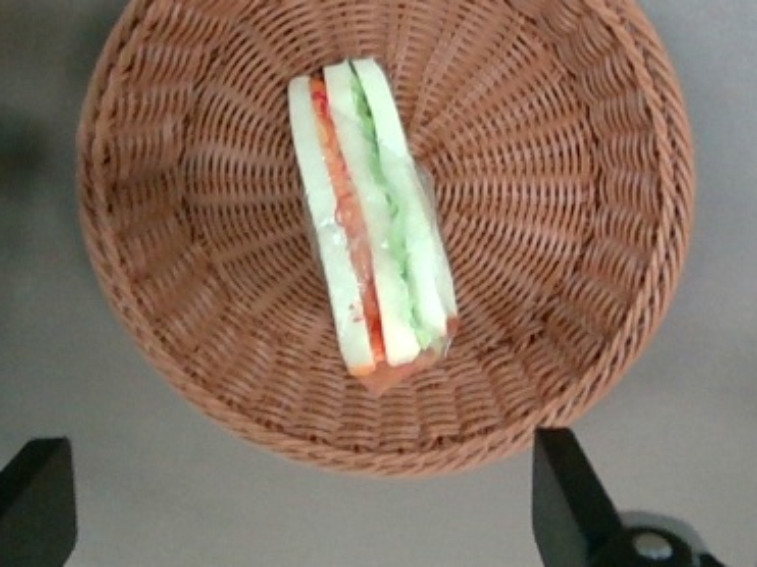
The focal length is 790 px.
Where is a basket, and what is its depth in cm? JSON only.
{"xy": [170, 184], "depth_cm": 41.5}
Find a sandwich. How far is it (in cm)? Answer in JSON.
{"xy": [370, 223], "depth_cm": 33.4}
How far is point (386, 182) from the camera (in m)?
0.346
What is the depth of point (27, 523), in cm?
12.4
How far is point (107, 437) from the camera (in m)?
0.476
